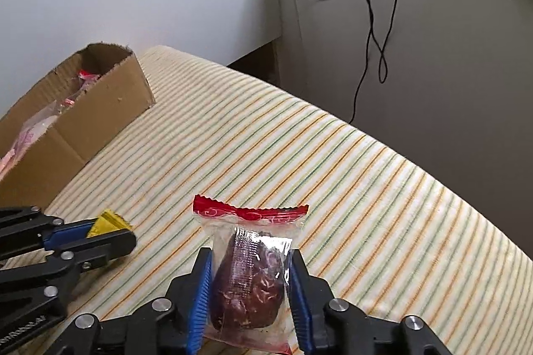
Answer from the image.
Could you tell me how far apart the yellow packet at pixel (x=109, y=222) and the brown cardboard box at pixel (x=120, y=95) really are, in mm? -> 126 mm.
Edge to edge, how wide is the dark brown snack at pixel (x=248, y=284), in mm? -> 29 mm.
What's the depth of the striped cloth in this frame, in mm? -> 138 mm.
